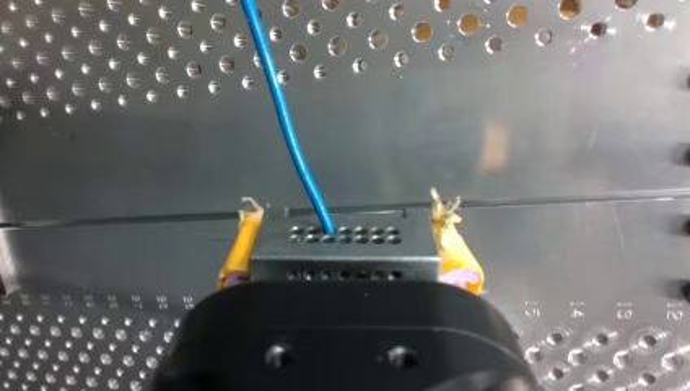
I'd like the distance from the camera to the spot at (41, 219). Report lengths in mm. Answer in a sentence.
From where the picture was taken, the spot at (41, 219) is about 323 millimetres away.
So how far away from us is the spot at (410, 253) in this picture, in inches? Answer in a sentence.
The distance from the camera to the spot at (410, 253) is 4.1 inches.
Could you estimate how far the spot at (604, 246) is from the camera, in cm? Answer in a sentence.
In camera coordinates, the spot at (604, 246) has a depth of 21.8 centimetres.
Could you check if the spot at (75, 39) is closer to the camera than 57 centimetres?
yep
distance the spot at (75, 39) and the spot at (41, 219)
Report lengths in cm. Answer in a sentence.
The spot at (41, 219) lies at a distance from the spot at (75, 39) of about 12.4 centimetres.
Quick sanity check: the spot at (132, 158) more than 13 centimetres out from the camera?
yep
